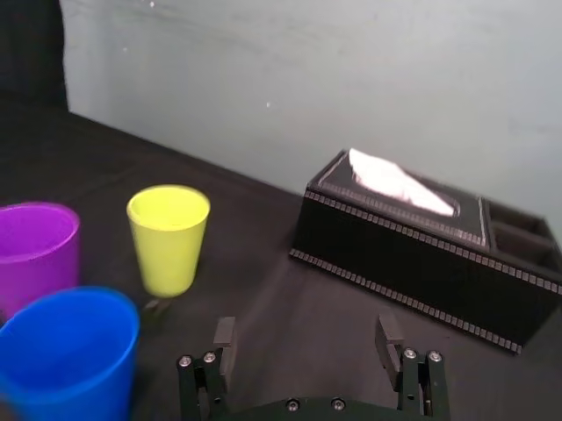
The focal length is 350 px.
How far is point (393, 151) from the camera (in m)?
0.686
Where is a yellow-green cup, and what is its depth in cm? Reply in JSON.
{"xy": [169, 237], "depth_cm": 26.4}
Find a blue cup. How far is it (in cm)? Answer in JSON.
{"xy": [66, 350], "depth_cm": 20.5}
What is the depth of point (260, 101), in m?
0.756
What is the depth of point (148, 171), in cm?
49.4
